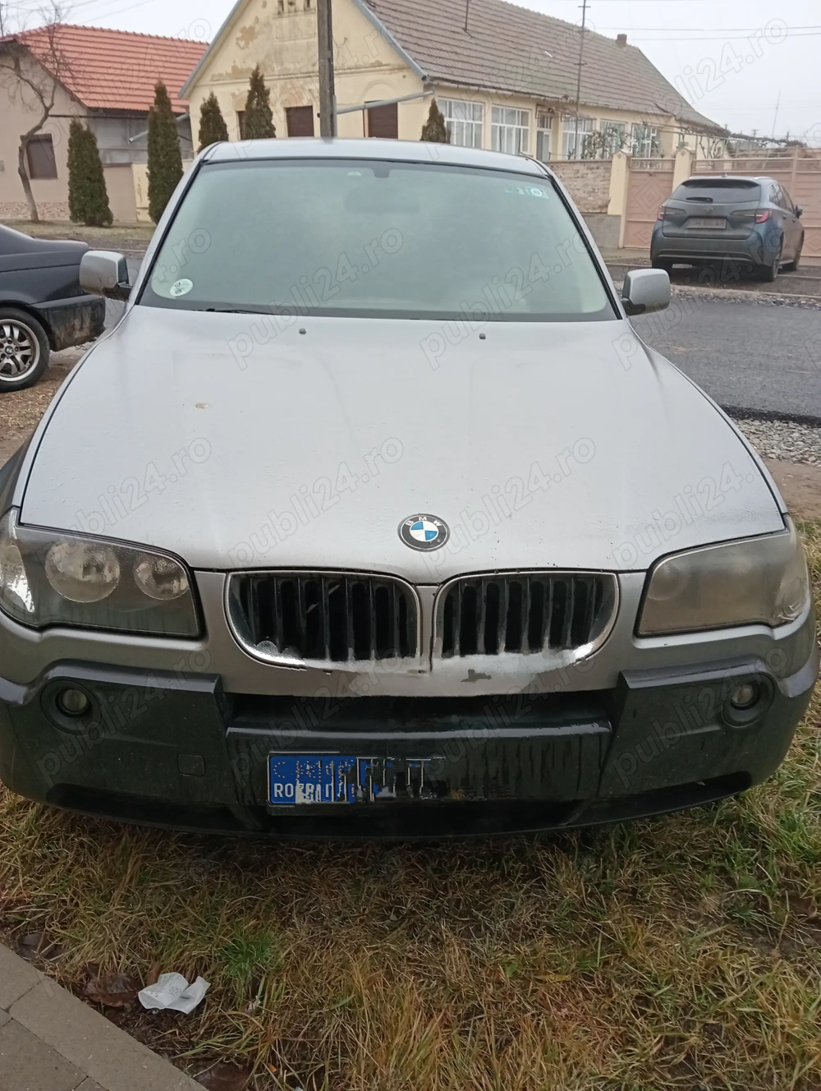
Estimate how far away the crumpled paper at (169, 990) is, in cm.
171.6
